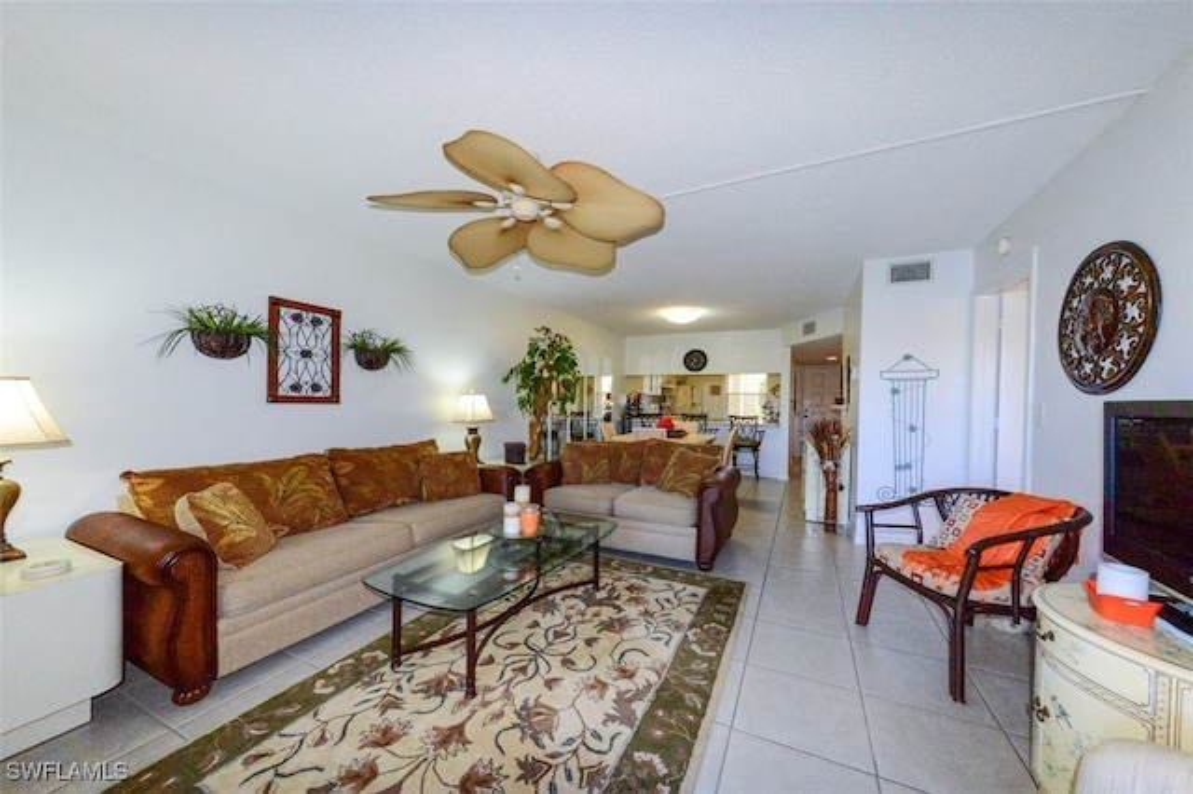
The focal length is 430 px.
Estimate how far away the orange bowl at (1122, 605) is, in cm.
122.4
